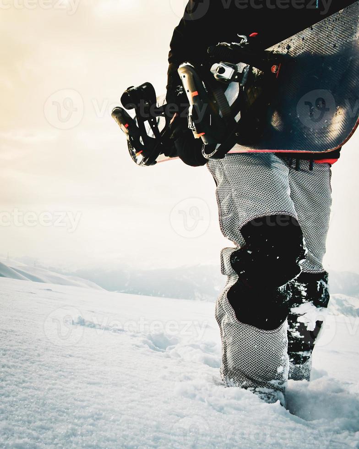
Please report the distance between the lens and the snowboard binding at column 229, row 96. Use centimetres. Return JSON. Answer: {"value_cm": 108}
